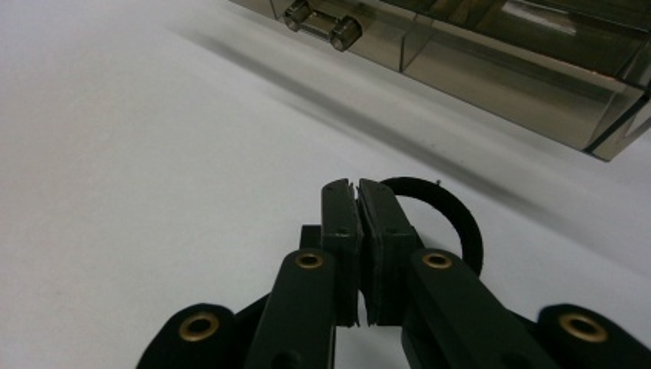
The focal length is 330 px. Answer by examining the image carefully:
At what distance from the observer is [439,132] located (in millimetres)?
162

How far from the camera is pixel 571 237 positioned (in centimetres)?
13.0

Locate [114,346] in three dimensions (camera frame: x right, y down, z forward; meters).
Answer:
(-0.081, 0.063, 0.127)

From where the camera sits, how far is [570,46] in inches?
6.15

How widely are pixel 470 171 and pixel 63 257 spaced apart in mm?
187

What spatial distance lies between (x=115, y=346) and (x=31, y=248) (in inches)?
2.74

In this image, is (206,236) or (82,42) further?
(82,42)

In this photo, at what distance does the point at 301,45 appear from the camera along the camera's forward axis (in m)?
0.206

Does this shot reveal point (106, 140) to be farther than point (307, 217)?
Yes

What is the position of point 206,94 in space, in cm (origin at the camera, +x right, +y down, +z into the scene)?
(-6.9, -5.2, 19.3)

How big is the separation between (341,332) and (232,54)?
175mm

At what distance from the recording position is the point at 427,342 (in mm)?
67

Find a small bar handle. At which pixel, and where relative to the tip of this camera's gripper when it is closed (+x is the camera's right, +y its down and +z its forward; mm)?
(323, 23), offset (-10, -72, 24)

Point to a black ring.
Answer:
[462, 220]

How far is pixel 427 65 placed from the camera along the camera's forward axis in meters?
0.127

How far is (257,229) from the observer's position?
14.6 centimetres

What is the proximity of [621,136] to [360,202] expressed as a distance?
0.079 m

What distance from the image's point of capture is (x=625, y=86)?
3.39 inches

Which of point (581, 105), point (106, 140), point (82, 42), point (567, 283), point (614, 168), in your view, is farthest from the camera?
point (82, 42)
